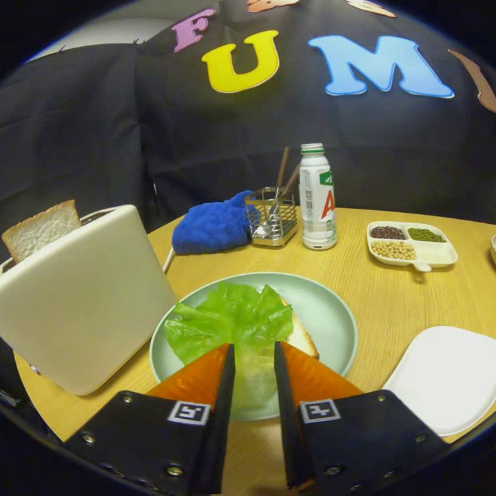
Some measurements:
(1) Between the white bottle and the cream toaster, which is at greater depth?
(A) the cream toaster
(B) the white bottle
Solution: (B) the white bottle
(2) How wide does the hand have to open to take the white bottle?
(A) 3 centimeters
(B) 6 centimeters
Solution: (B) 6 centimeters
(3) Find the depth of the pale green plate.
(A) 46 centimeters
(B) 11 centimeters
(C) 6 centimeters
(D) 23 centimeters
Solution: (D) 23 centimeters
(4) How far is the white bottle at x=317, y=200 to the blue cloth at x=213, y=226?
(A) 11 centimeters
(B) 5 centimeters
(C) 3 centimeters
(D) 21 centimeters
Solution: (D) 21 centimeters
